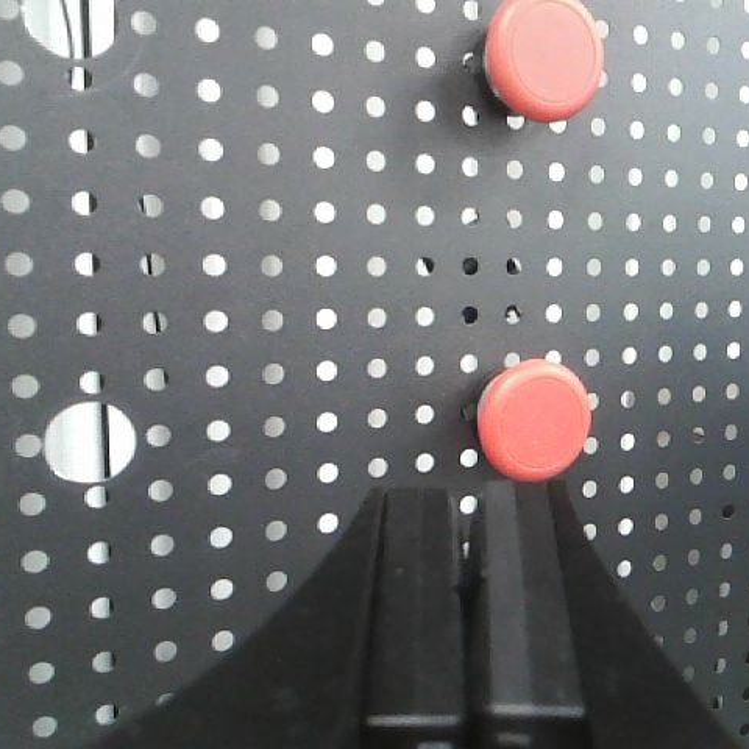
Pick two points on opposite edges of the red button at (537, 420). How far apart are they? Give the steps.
Real size ≈ 3.7 cm
Opposite edges: (476, 420), (590, 420)
Apparent size = 590 - 476 = 114 px
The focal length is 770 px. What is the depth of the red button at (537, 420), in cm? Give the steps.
Depth = focal length × real size / apparent size = 770 × 3.7 / 114 = 25.0 cm
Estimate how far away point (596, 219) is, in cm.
26.7
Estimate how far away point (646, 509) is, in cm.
29.0
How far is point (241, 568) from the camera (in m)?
0.233
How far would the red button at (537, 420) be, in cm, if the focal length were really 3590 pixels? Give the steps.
Depth = focal length × real size / apparent size = 3590 × 3.7 / 114 = 116.5 cm
